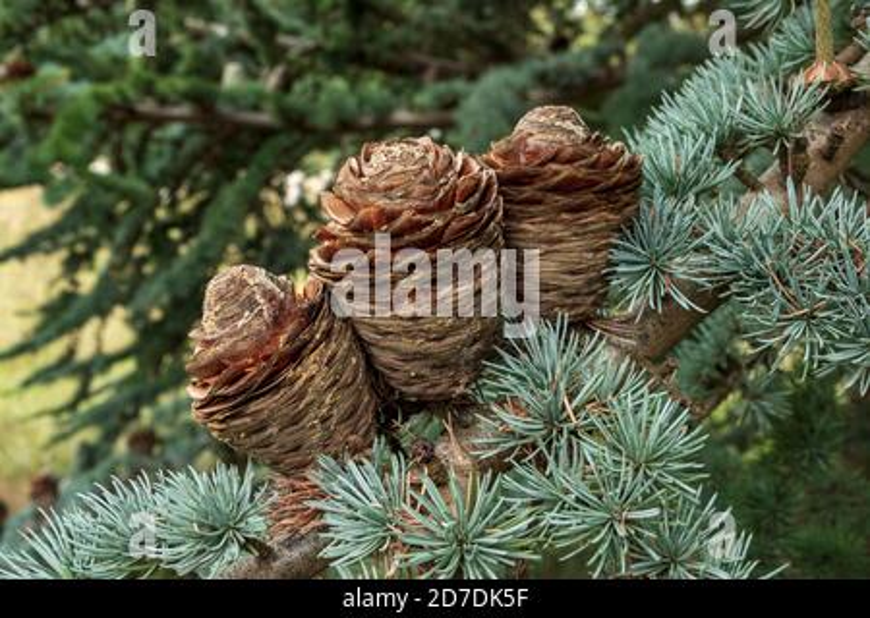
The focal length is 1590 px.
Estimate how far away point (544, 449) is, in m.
0.44
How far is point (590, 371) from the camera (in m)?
0.46
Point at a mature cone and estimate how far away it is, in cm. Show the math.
Position in the image: (426, 224)
Opposite edges: (399, 140), (435, 400)
Size in the image = sqrt((435 - 399)^2 + (400 - 140)^2) = 262 px
Physical size: about 7.3 cm
Distance = focal length * physical size / size in the image = 1590 * 7.3 / 262 = 44.3 cm
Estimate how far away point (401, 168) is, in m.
0.44
